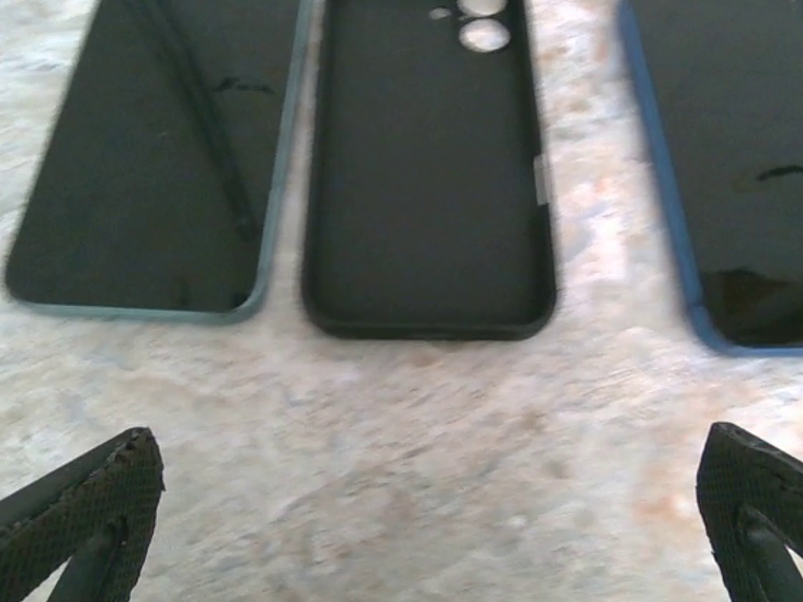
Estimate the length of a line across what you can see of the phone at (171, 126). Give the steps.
Actual size ~ 7.3 cm
Edge pixels: (61, 107), (289, 147)
Apparent size = sqrt((289 - 61)**2 + (147 - 107)**2) = 231 px
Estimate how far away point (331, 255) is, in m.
0.16
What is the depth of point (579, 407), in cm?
15.4
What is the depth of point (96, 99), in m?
0.17
